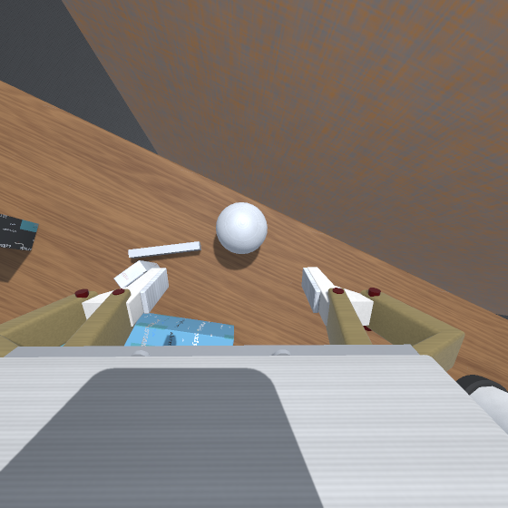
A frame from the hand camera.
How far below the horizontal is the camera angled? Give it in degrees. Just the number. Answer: 83
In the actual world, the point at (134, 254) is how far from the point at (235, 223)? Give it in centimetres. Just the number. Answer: 14.3
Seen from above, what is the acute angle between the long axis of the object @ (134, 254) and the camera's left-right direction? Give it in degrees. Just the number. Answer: 8
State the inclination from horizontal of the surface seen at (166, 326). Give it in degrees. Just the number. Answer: 88
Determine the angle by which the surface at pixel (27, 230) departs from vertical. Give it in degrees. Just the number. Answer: 0
